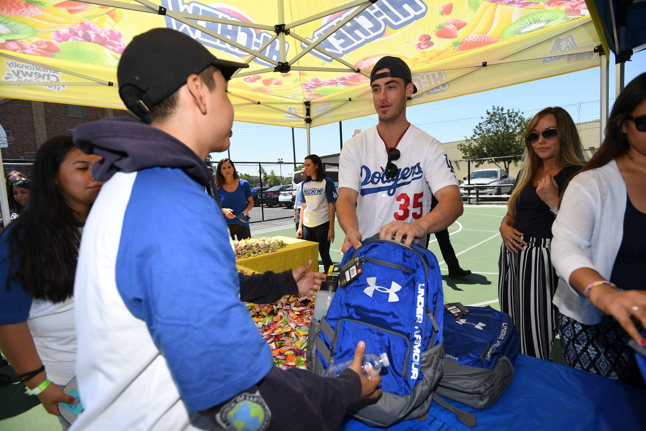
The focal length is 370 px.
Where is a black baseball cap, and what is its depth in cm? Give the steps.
Location: (163, 66)
Edge pixels: (117, 79), (246, 63)
Size in pixels = sqrt((246 - 117)**2 + (79 - 63)**2) = 130 px
Real size ~ 25.0 cm
Distance = focal length * real size / size in pixels = 370 * 25.0 / 130 = 71.2 cm
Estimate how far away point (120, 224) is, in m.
0.627
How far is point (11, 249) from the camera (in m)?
1.039
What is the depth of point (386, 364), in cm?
105.5
